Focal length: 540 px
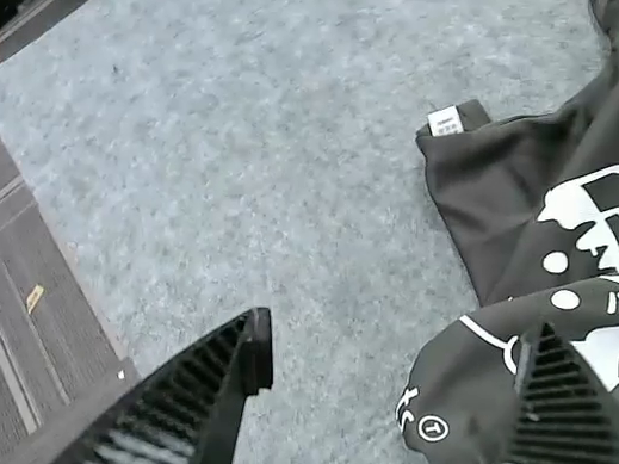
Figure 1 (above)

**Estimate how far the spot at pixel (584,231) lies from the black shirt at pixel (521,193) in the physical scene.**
About 3.4 cm, straight-line.

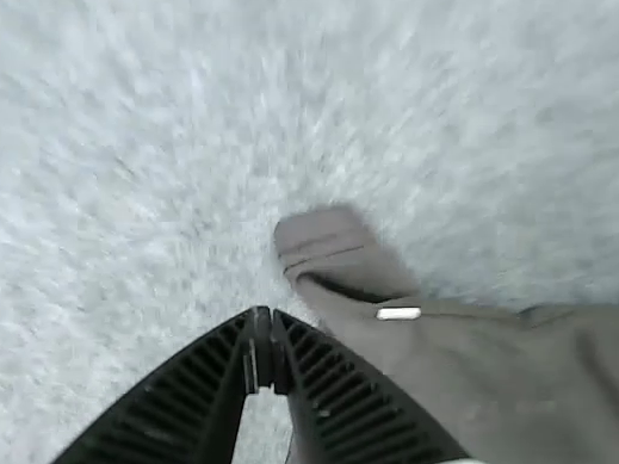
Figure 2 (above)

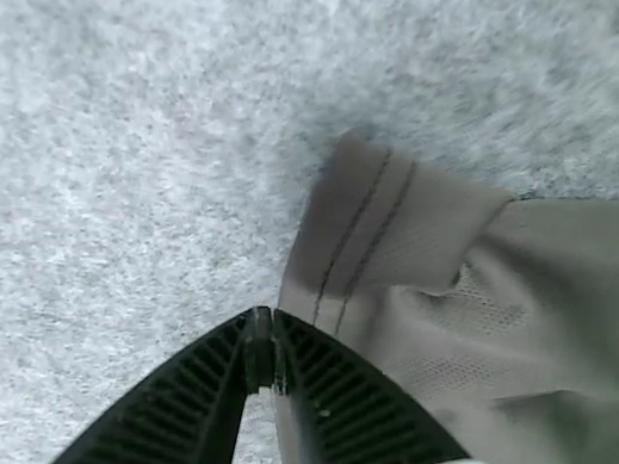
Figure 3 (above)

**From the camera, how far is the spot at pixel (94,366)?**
I'd say 17.6 cm.

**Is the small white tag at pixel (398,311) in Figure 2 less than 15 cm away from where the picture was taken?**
No.

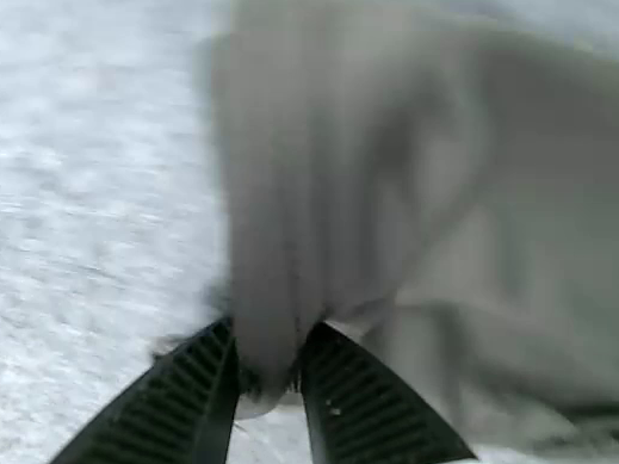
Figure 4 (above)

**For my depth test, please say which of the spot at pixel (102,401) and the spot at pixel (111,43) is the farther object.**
The spot at pixel (102,401).

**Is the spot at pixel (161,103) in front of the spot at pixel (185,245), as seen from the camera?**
Yes.

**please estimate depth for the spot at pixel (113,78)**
I'd say 13.3 cm.

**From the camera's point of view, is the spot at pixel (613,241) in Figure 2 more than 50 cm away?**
No.

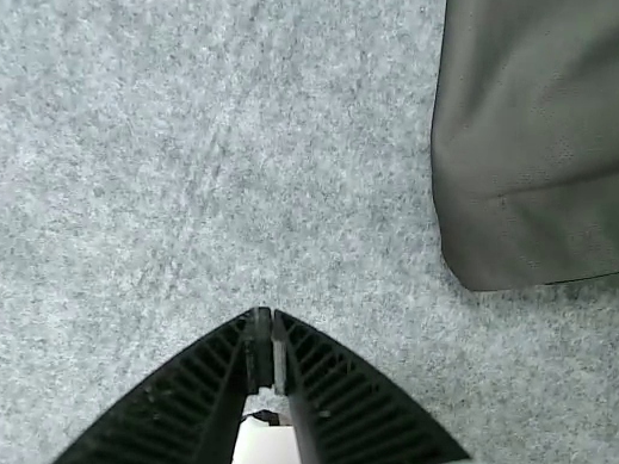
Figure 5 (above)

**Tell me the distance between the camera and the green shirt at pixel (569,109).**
22.1 cm, roughly.

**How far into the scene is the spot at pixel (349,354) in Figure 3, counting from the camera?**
I'd say 10.8 cm.

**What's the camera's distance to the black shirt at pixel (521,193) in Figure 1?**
27.9 cm or so.

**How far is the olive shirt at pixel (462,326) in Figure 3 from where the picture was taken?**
The olive shirt at pixel (462,326) in Figure 3 sits about 14.7 cm away.

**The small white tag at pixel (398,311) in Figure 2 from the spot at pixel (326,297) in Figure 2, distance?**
The distance is about 3.1 cm.

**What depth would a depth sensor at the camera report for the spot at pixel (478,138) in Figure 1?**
Maybe 29.3 cm.

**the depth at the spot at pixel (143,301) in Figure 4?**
Around 17.5 cm.

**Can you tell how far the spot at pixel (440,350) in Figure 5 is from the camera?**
Depth: 23.8 cm.

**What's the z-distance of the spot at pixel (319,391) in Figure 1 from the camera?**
Somewhere near 27.9 cm.

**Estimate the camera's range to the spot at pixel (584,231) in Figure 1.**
Estimated at 26.1 cm.

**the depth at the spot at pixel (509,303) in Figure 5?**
Approximately 23.6 cm.

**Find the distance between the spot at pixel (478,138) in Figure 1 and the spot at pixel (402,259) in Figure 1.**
approx 7.7 cm

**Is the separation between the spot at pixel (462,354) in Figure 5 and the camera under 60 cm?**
Yes.

